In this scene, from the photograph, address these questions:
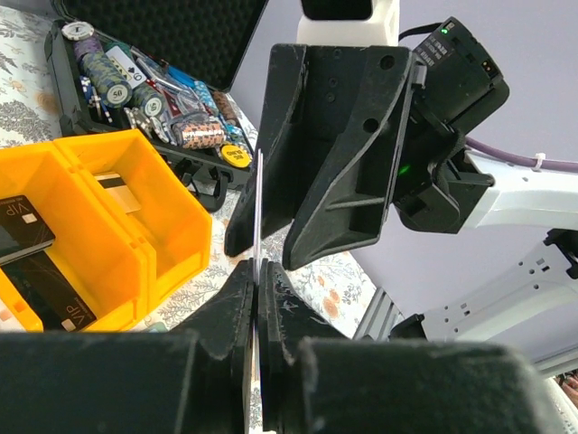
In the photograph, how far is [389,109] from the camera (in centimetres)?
18.9

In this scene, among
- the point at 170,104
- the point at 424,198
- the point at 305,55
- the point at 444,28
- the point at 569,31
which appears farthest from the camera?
the point at 569,31

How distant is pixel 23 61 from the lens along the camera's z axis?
48.3 cm

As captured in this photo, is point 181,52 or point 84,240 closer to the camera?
point 84,240

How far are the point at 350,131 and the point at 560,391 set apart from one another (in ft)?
3.231

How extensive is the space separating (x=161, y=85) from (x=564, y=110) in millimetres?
685

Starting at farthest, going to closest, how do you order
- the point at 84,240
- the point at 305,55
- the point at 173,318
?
1. the point at 173,318
2. the point at 84,240
3. the point at 305,55

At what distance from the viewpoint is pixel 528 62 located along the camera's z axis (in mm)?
706

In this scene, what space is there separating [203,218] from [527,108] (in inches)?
24.78

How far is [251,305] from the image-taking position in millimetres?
98

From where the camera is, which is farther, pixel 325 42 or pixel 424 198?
pixel 424 198

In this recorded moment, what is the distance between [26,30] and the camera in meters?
0.525

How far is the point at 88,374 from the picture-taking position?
0.098ft

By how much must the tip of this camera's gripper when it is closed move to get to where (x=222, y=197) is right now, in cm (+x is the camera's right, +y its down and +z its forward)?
(-9.2, -5.0, 45.0)

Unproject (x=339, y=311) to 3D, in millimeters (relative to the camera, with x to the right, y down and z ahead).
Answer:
(90, 172, 712)

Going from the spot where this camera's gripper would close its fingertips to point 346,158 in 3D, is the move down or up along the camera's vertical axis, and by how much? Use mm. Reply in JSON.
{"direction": "up", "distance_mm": 47}

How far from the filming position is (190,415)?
3.3 cm

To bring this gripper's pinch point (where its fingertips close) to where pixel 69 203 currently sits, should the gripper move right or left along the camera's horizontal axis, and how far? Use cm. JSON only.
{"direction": "left", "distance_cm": 19.0}

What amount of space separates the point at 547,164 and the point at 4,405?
43.3 centimetres

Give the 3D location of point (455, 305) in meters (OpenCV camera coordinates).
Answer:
(0.229, 0.122, 0.547)

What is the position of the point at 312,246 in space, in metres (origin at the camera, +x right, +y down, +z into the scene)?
(0.011, 0.014, 0.180)

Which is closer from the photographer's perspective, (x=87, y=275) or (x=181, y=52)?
(x=87, y=275)

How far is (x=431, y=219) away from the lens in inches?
12.64

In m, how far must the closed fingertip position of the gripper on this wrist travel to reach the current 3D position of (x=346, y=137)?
0.080

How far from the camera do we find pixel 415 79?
214 millimetres

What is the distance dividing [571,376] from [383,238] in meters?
0.812

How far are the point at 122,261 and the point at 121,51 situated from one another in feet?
1.113
